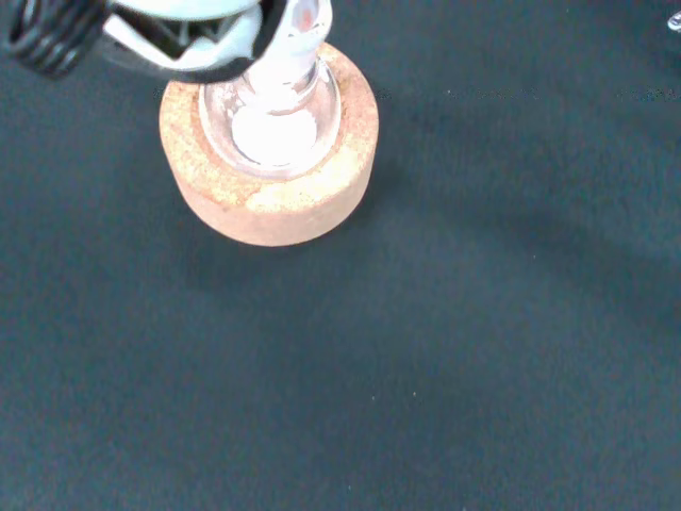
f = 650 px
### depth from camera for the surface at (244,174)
22.8 centimeters

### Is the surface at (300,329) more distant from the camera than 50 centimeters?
No

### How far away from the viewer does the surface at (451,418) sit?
23.1 centimeters

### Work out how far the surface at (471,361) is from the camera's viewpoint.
23.9 centimeters

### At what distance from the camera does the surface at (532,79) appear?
28.7 centimeters

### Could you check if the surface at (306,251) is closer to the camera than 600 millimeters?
Yes

